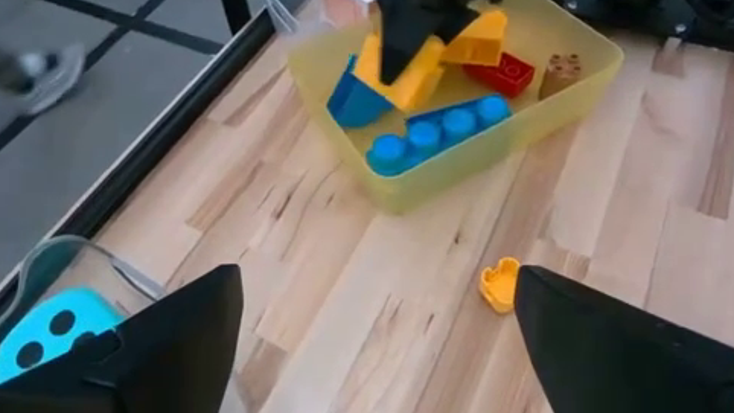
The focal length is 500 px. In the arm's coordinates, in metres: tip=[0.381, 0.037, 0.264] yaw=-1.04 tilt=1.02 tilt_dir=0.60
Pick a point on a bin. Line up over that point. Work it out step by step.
Bin: at (459, 172)
Where the gripper would land: below the image
Error right in the image ≈ 0.068 m
Error up in the image ≈ 0.237 m
Image right, in the arm's axes = (cos(yaw), sin(yaw)) = (cos(-1.04), sin(-1.04)) = (0.506, -0.862)
Image up, in the arm's axes = (-sin(yaw), cos(yaw)) = (0.862, 0.506)
Move = error right × image right + error up × image up = 0.068 × (0.506, -0.862) + 0.237 × (0.862, 0.506) = (0.239, 0.061) m
New position = tip + move = (0.381, 0.037) + (0.239, 0.061) = (0.620, 0.098) m
Distance to move = √(0.239² + 0.061²) = 0.247 m
Lined up before the move (within 0.02 m)? 0.247 ≥ 0.02, so no
